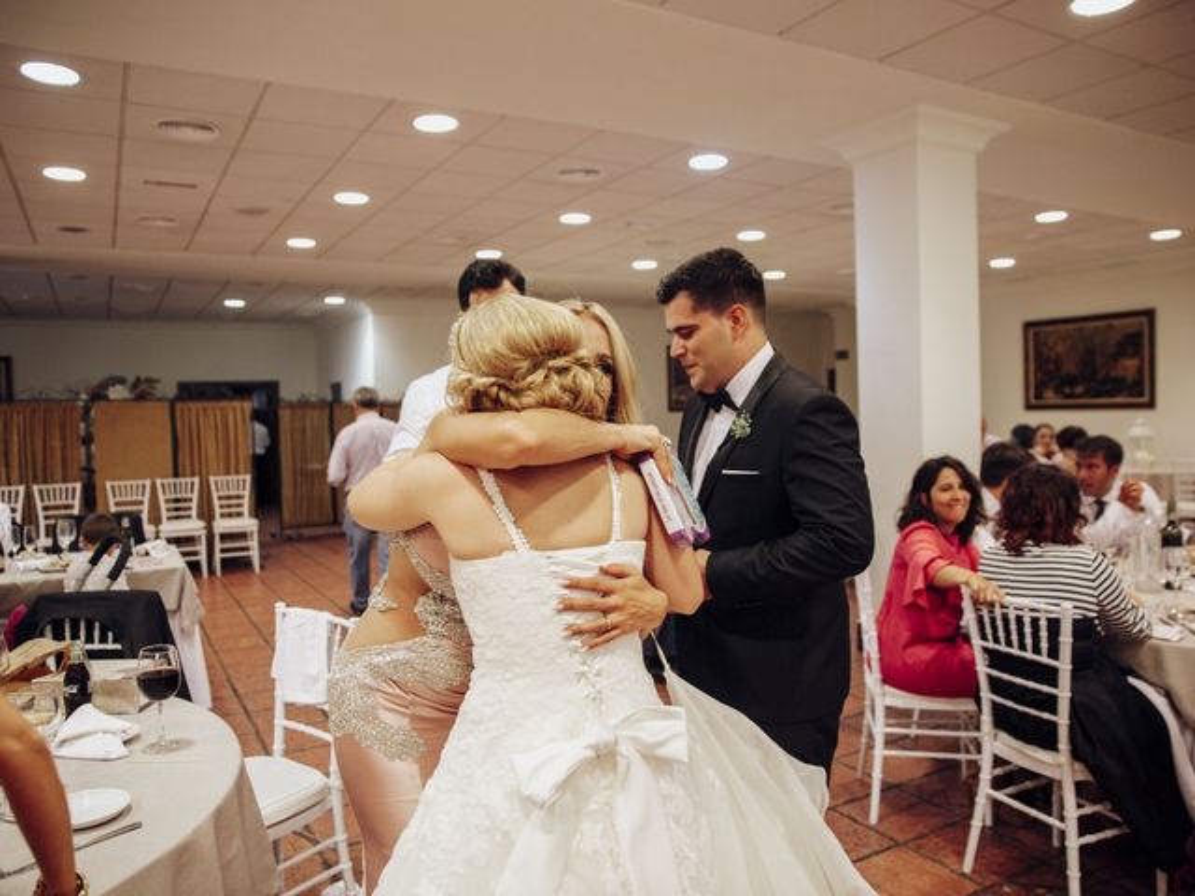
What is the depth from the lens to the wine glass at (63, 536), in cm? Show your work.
Edges: (66, 515), (63, 551)
Real span across the view ≈ 20.2 cm
Apparent span = √((66 − 63)² + (551 − 515)²) = 36 px
Focal length ≈ 920 px
Distance from the camera = focal length × real span / apparent span = 920 × 20.2 / 36 = 516.2 cm
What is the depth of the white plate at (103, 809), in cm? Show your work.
Edges: (69, 812), (132, 802)
Real span across the view ≈ 10.9 cm
Apparent span = √((132 − 69)² + (812 − 802)²) = 64 px
Distance from the camera = focal length × real span / apparent span = 920 × 10.9 / 64 = 156.7 cm
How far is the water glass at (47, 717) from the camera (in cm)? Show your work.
Edges: (48, 690), (48, 742)
Real span across the view ≈ 11.5 cm
Apparent span = 742 − 690 = 52 px
Distance from the camera = focal length × real span / apparent span = 920 × 11.5 / 52 = 203.5 cm
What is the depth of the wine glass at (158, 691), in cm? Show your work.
Edges: (159, 645), (158, 753)
Real span across the view ≈ 22.5 cm
Apparent span = √((159 − 158)² + (753 − 645)²) = 108 px
Distance from the camera = focal length × real span / apparent span = 920 × 22.5 / 108 = 191.7 cm
